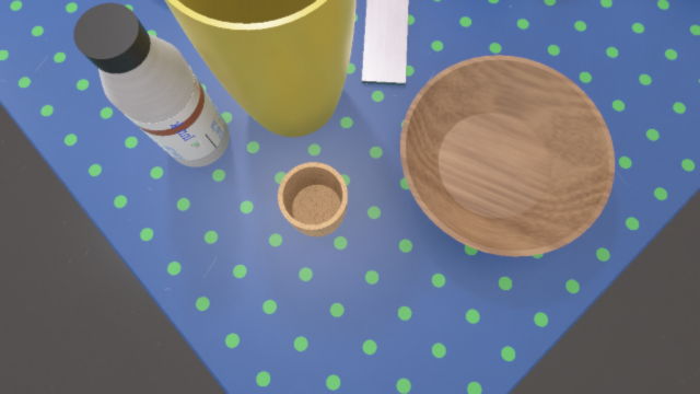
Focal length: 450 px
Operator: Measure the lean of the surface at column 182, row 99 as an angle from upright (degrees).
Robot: 1°.
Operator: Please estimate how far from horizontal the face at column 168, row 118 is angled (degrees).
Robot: 90°.
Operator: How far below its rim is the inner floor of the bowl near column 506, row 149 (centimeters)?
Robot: 3 centimetres.
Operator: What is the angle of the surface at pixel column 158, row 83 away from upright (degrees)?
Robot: 21°.
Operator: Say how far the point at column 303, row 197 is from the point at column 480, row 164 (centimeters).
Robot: 13 centimetres.
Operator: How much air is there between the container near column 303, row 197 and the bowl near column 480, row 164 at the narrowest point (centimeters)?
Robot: 4 centimetres.
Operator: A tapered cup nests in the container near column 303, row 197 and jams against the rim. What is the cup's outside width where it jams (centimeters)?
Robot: 4 centimetres.
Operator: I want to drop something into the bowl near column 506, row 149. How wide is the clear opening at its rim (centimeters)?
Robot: 13 centimetres.
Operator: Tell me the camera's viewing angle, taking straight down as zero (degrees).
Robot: 15°.
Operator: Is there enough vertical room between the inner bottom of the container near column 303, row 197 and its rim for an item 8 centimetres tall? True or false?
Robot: False.
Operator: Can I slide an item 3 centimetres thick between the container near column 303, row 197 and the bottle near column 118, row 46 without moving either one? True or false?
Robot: True.
